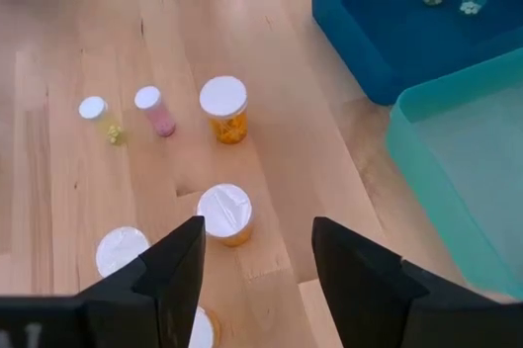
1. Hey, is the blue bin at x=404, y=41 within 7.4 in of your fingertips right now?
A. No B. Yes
A
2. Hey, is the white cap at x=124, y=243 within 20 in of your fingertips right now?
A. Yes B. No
A
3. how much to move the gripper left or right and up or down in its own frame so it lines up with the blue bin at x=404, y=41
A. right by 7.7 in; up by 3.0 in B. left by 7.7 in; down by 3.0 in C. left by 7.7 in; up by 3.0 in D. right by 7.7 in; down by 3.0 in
A
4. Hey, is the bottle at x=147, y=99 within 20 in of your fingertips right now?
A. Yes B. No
A
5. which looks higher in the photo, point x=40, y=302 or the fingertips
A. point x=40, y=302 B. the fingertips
B
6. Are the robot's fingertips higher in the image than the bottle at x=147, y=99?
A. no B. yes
A
